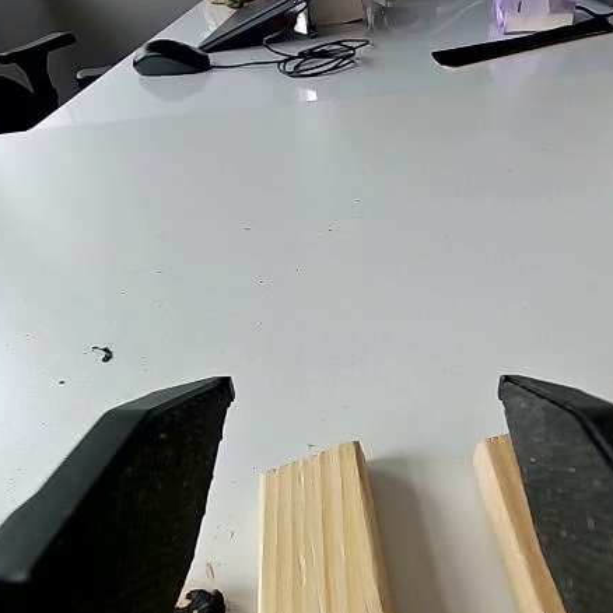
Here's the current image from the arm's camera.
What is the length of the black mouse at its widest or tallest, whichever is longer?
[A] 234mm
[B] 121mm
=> [B] 121mm
